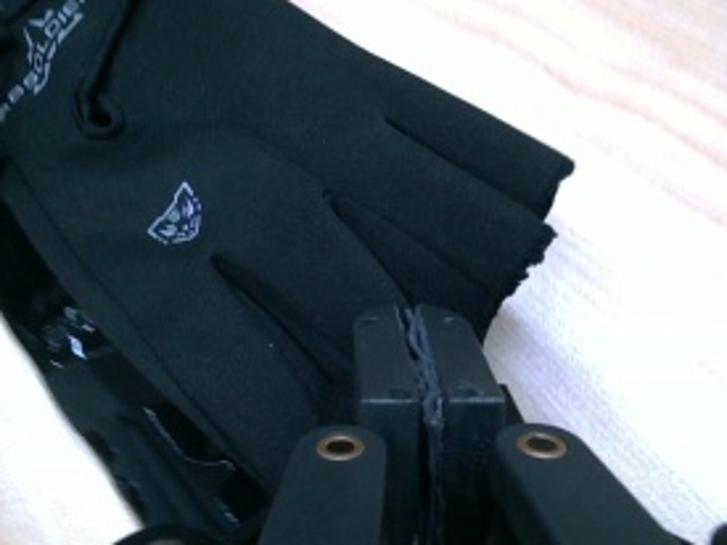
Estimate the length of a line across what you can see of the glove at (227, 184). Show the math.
Physical size ≈ 10.7 cm
Edges: (93, 319), (360, 52)
Apparent size = √((360 − 93)² + (319 − 52)²) = 378 px
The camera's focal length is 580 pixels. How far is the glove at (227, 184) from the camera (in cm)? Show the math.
Distance from the camera = focal length × physical size / apparent size = 580 × 10.7 / 378 = 16.4 cm
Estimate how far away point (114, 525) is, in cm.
14.5
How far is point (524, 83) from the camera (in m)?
0.19
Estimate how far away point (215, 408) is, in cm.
14.1
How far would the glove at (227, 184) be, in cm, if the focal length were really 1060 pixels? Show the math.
Distance from the camera = focal length × physical size / apparent size = 1060 × 10.7 / 378 = 30.0 cm
